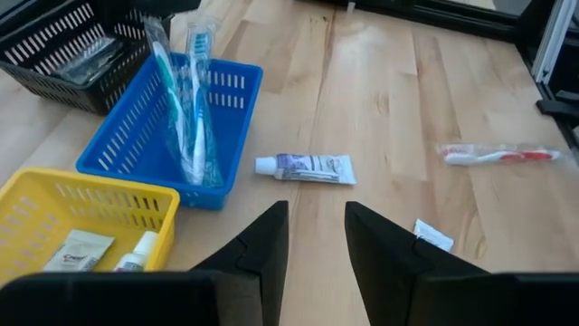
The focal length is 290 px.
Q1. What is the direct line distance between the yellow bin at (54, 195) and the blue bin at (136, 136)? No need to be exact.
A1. ~8 cm

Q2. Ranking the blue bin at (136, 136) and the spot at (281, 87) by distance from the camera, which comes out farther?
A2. the spot at (281, 87)

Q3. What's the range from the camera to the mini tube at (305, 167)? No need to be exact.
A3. ~28 cm

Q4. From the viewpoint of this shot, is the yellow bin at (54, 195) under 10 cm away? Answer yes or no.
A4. no

